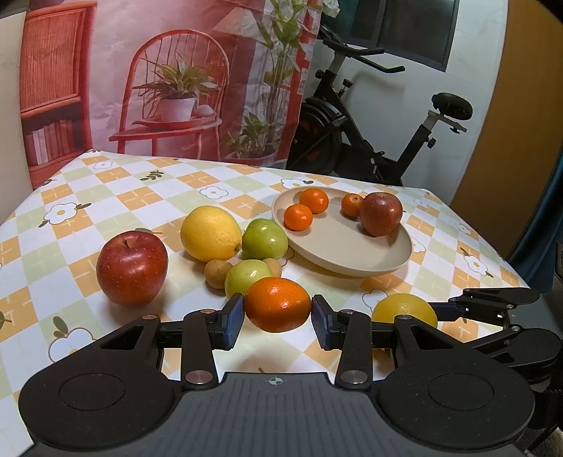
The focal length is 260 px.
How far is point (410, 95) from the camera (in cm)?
118.2
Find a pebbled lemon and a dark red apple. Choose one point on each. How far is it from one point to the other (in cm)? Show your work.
Pebbled lemon: pixel (210, 233), depth ≈ 23.7 cm
Dark red apple: pixel (132, 267), depth ≈ 17.3 cm
Offset in the image plane ≈ 5.2 cm
Depth offset = 23.7 - 17.3 = 6.4 cm
Distance = sqrt(offset in the image plane^2 + depth offset^2) = sqrt(5.2^2 + 6.4^2) = 8.2 cm
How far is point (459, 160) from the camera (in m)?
1.148
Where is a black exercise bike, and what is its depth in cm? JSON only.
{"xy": [319, 151], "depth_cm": 139.4}
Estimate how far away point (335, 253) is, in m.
0.312
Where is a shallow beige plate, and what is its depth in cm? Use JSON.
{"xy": [337, 243], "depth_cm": 33.2}
